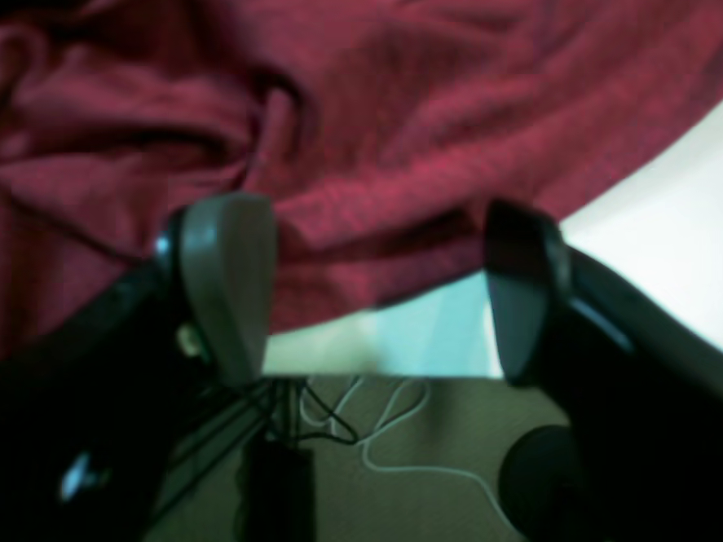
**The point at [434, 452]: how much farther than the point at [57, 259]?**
61.2 centimeters

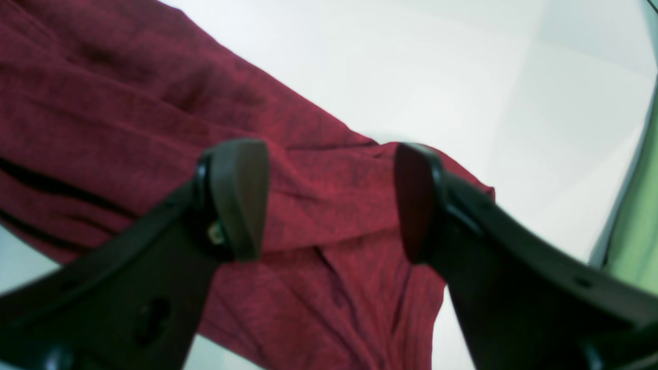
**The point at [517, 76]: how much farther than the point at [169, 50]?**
7.3 centimeters

